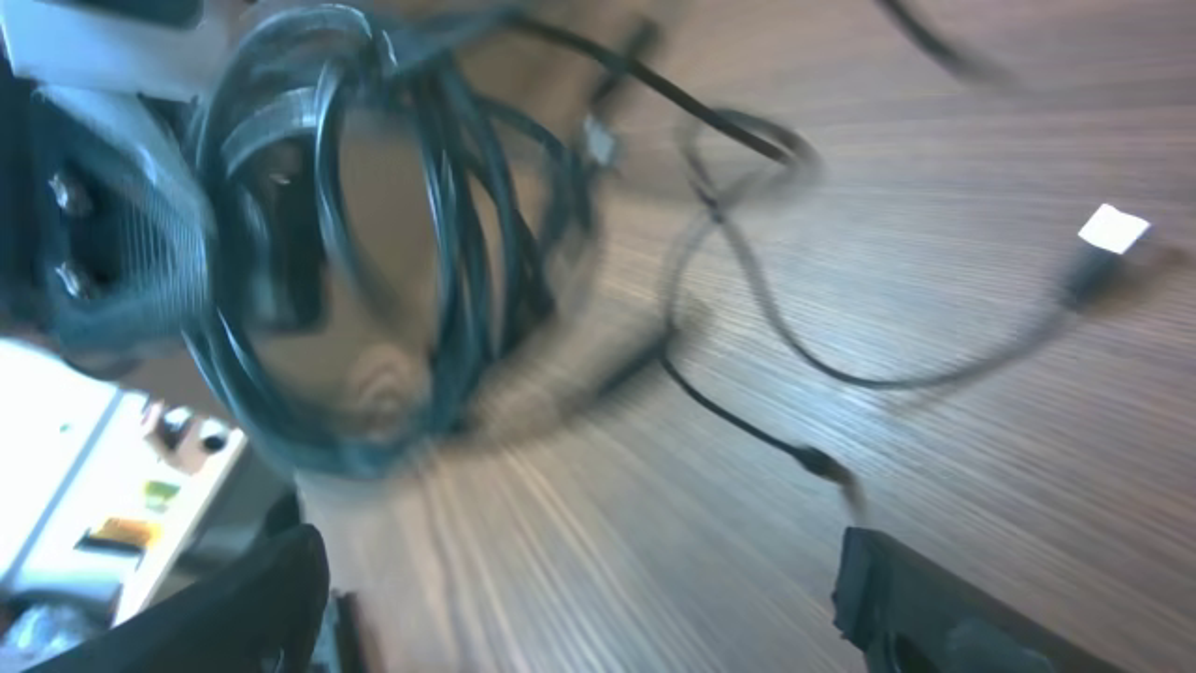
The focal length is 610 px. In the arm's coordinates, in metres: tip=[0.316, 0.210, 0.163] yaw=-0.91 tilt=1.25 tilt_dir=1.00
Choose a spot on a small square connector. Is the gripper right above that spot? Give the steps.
Small square connector: at (1114, 230)
Going straight down, the gripper lands: below the picture
Offset right in the picture ≈ 0.100 m
Offset up in the picture ≈ 0.138 m
Picture right, in the arm's axes = (cos(yaw), sin(yaw)) = (cos(-0.91), sin(-0.91)) = (0.614, -0.790)
Picture up, in the arm's axes = (-sin(yaw), cos(yaw)) = (0.790, 0.614)
Move = offset right · picture right + offset up · picture up = 0.100 · (0.614, -0.790) + 0.138 · (0.790, 0.614) = (0.170, 0.006) m
Target = tip + move = (0.316, 0.210) + (0.170, 0.006) = (0.486, 0.216) m
Length of the move = √(0.170² + 0.006²) = 0.170 m
Lined up (within 0.02 m)? 0.170 ≥ 0.02, so no
